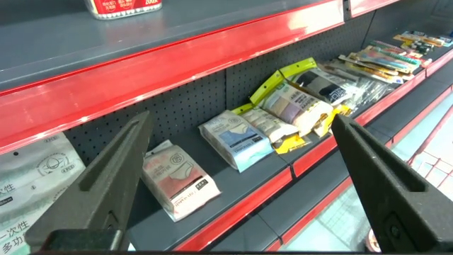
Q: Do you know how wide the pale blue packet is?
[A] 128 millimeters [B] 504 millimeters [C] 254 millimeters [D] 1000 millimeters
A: A
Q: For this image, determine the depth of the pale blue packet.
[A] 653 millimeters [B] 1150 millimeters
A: A
